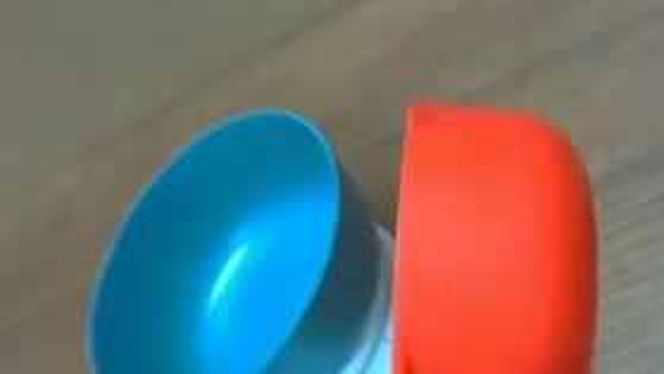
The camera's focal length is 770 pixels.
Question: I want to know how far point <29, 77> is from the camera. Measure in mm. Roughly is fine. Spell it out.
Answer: six hundred ninety-two millimetres

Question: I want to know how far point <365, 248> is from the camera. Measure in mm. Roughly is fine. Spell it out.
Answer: three hundred seventy-one millimetres

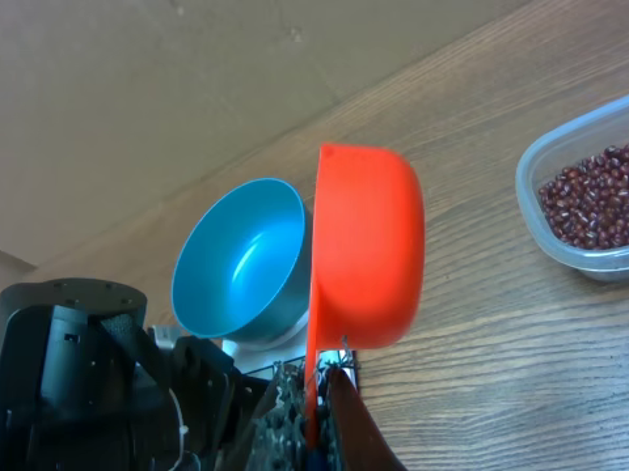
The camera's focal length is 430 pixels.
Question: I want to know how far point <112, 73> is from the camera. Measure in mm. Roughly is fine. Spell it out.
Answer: five hundred seventy-seven millimetres

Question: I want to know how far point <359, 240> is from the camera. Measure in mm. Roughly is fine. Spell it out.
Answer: ninety-four millimetres

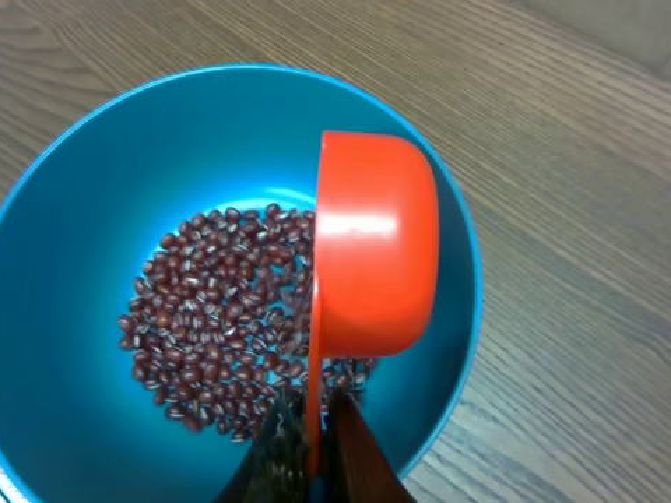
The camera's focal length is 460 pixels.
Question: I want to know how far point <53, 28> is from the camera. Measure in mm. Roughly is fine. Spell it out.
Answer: three hundred twenty-eight millimetres

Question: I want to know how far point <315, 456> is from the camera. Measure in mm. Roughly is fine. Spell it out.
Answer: seventy-five millimetres

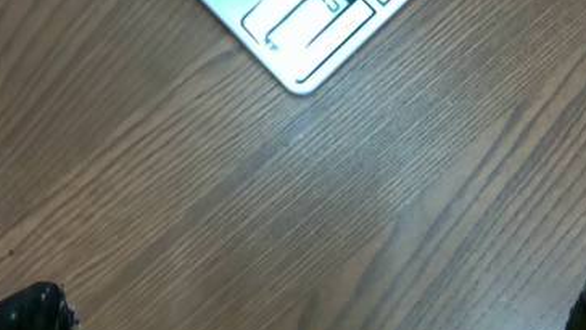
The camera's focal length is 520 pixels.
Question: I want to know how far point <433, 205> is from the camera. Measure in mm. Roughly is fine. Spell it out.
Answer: three hundred twenty-nine millimetres

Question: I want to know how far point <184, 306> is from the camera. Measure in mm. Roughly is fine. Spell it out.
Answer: three hundred forty millimetres

